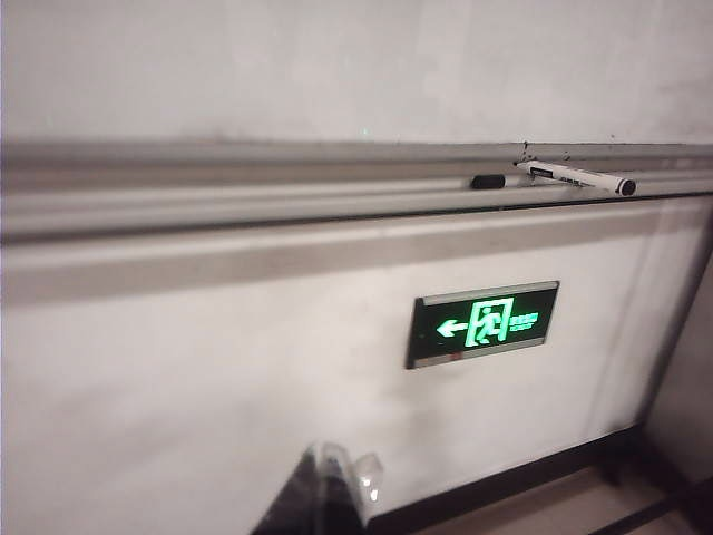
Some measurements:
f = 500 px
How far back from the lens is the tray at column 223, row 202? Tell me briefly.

Somewhere near 400 mm.

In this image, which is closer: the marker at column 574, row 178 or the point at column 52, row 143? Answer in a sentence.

The point at column 52, row 143 is in front.

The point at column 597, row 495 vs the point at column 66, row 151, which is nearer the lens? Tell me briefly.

Looks like the point at column 66, row 151.

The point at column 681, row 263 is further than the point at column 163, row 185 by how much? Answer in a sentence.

Depth difference is 851 mm.

